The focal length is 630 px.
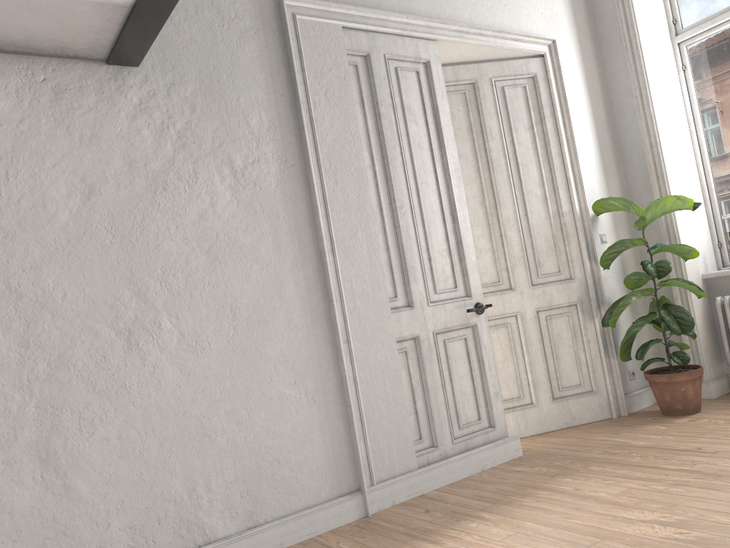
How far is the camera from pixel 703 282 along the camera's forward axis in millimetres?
4983

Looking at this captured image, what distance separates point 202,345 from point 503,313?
239 centimetres

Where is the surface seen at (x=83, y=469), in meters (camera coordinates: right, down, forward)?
(-1.21, 0.82, 2.72)

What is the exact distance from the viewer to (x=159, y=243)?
9.95ft

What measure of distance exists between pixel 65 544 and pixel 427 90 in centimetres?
328

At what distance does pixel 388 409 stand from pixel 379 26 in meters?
2.35

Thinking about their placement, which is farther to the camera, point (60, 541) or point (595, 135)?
point (595, 135)

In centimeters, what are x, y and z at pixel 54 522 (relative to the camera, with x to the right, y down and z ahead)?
(-129, 101, 263)

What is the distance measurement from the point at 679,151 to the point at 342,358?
3418 millimetres

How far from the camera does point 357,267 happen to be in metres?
3.64

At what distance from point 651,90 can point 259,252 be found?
3511 mm

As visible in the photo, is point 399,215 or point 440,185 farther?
point 440,185

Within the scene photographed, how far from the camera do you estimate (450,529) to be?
3.01m

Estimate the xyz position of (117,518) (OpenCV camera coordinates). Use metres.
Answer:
(-1.08, 1.04, 2.76)

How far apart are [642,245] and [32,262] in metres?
4.43

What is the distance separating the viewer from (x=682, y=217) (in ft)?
16.3

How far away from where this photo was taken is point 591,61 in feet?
17.1

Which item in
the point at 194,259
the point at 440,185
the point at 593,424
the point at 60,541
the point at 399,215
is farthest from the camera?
the point at 593,424

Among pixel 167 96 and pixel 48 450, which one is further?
pixel 167 96

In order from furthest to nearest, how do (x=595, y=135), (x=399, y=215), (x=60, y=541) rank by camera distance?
1. (x=595, y=135)
2. (x=399, y=215)
3. (x=60, y=541)

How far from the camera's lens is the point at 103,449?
277 cm

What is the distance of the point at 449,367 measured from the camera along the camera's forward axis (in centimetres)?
396

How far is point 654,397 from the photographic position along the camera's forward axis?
15.1ft
